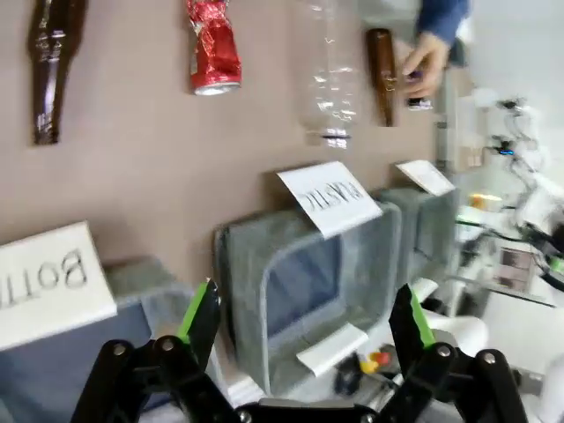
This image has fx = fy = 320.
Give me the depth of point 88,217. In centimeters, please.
27.6 centimeters.

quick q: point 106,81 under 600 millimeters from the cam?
Yes

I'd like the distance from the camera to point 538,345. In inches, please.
Somewhere near 86.0 inches.

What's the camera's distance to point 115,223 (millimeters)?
Around 296 millimeters.

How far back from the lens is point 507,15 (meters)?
About 2.185 meters from the camera.

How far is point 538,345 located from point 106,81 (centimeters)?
354.7 centimeters

